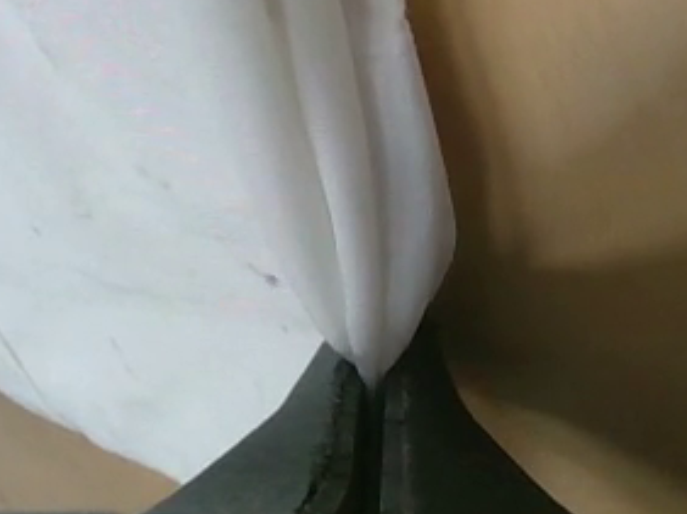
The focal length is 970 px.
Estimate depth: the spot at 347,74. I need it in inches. About 4.2 in.
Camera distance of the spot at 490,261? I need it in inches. About 5.0 in.
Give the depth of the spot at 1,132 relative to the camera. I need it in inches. About 6.8 in.
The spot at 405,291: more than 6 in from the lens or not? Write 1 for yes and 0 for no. 0
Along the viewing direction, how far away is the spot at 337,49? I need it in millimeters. About 105 mm.
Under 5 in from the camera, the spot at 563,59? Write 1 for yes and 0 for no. 1
